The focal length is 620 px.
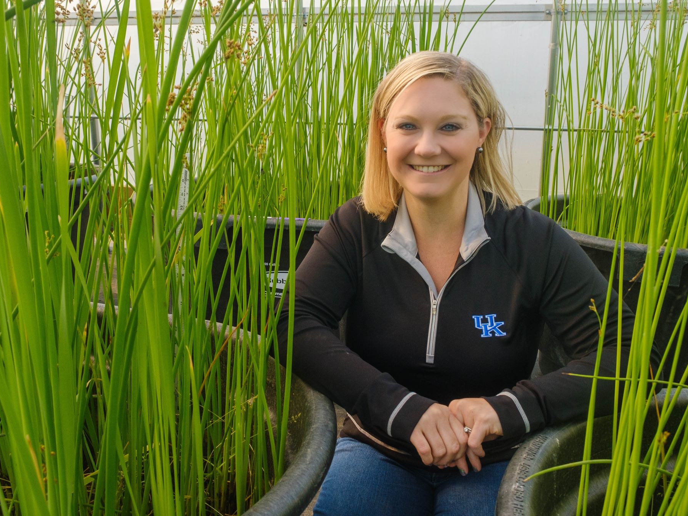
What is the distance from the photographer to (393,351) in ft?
3.45

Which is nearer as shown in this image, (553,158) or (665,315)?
(665,315)

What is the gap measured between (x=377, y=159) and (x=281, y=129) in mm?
281

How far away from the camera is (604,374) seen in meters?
0.83

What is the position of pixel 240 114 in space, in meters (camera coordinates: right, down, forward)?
(-0.11, -0.16, 0.68)

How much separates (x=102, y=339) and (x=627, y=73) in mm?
3006

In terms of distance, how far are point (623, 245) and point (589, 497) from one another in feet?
1.01

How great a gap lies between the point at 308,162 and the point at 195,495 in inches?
48.5

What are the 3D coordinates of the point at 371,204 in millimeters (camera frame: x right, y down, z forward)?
(49, -96, 1111)

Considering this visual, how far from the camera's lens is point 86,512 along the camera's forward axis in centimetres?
53

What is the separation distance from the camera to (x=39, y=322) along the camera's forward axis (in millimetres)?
336

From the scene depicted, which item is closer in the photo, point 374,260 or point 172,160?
point 374,260

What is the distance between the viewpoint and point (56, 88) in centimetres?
47

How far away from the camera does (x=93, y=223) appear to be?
1.71 feet

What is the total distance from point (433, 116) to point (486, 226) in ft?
0.68

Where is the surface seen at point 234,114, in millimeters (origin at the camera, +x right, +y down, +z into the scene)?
(-145, -190, 824)

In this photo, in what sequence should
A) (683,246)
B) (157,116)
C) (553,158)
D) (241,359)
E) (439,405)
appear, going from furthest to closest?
(553,158) > (683,246) > (439,405) > (241,359) > (157,116)

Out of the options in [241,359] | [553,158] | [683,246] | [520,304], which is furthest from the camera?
[553,158]

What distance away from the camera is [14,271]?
31 centimetres

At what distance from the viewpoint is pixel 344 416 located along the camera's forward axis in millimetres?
1538

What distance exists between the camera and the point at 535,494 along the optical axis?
1.78ft

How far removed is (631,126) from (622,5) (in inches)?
77.0
